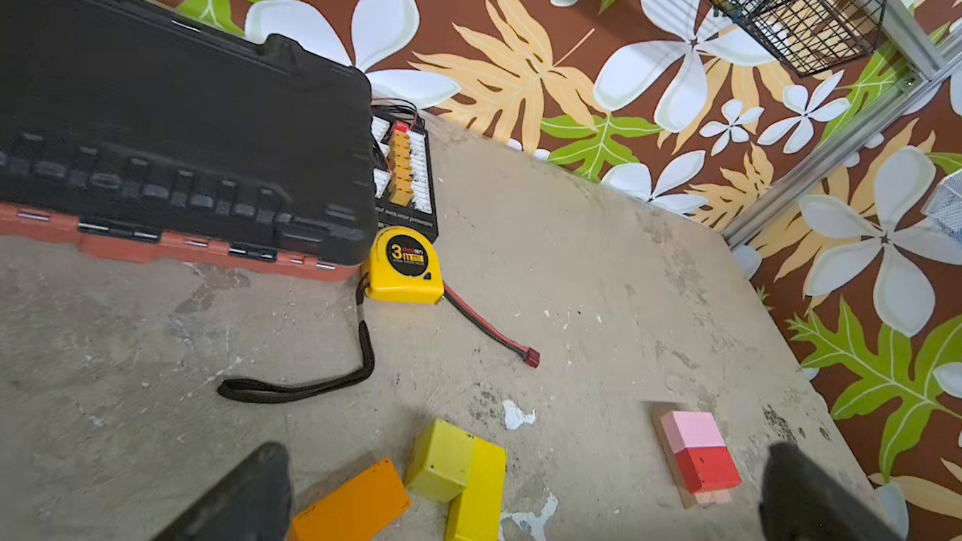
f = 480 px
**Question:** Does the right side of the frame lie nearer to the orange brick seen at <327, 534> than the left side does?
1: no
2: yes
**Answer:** 1

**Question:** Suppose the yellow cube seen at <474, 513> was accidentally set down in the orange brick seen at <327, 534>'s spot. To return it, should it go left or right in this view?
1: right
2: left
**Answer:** 1

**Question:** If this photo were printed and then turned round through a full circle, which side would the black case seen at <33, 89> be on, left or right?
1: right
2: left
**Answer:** 2

